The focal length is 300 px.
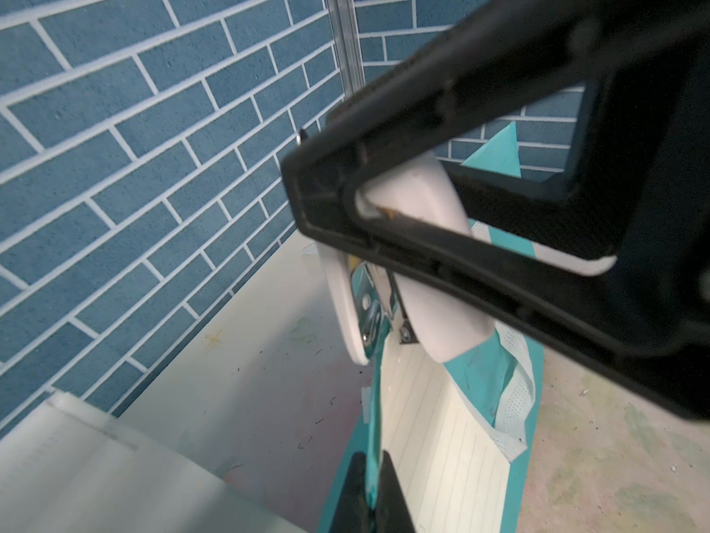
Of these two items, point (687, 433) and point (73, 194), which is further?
point (73, 194)

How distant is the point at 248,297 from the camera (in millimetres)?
485

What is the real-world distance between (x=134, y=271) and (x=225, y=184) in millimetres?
165

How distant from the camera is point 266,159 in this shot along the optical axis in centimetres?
52.2

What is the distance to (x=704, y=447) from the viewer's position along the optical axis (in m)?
0.238

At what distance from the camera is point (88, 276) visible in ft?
1.155

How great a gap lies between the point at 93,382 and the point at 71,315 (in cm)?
8.6

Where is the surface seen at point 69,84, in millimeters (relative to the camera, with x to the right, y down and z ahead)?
(-269, -161, 309)

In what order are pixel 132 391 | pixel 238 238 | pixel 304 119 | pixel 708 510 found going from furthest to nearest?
pixel 304 119
pixel 238 238
pixel 132 391
pixel 708 510

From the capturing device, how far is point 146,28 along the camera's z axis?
0.350 metres

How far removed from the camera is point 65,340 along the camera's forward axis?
34.4 centimetres

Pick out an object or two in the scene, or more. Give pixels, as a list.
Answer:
- stapler (433, 295)

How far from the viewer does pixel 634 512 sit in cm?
22.1

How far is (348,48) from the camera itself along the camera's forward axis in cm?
59.3

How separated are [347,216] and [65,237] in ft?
1.301

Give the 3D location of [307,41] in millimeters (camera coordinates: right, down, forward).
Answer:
(-79, -358, 540)

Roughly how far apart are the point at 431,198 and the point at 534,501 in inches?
11.96

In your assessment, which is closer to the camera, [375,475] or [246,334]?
[375,475]
